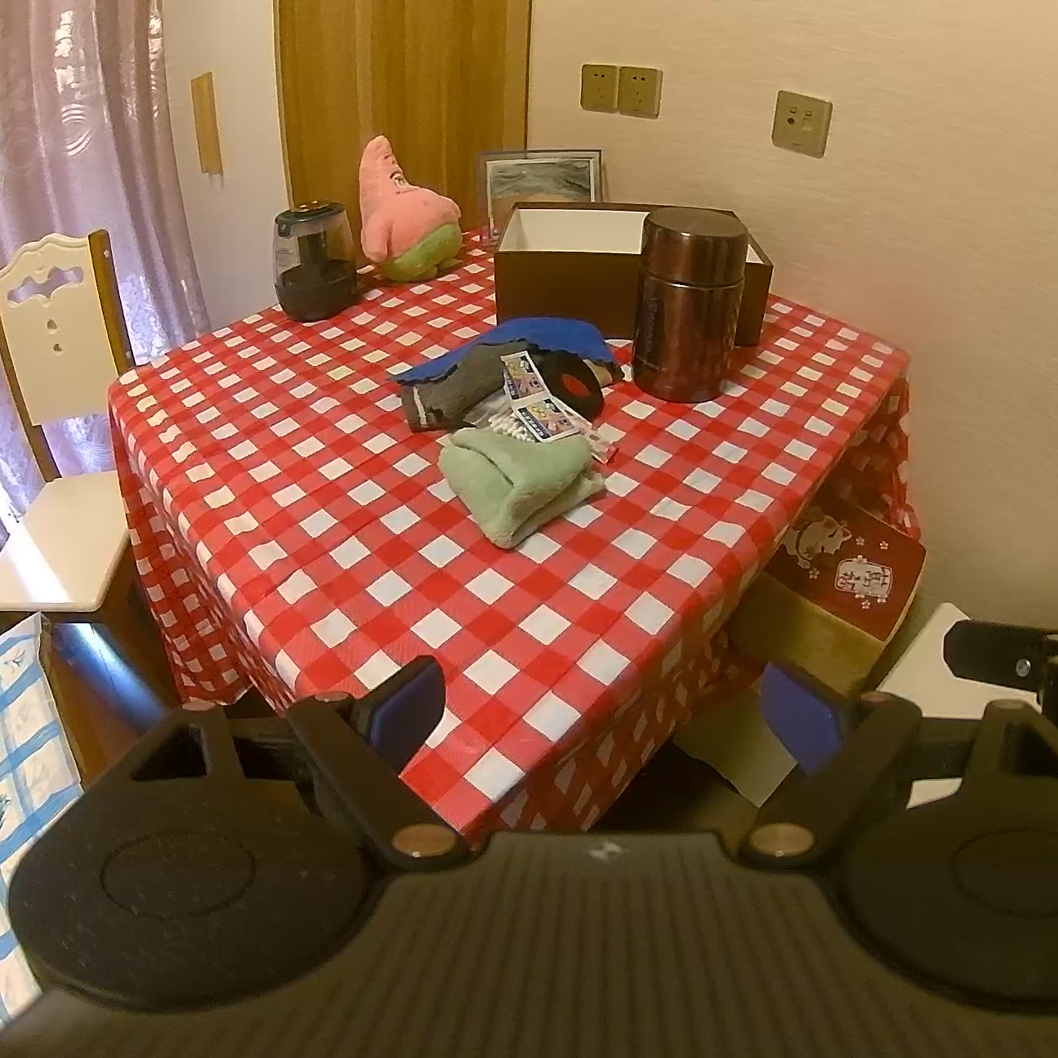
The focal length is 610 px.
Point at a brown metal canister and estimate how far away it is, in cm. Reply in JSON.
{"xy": [695, 252], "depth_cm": 54.6}
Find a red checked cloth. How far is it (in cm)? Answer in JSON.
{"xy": [305, 547], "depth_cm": 47.2}
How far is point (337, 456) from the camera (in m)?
0.566
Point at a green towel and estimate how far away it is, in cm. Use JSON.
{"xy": [514, 484], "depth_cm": 46.6}
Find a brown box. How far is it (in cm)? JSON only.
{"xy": [564, 260], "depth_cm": 67.8}
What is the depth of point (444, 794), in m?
0.334
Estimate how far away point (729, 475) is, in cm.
57.4
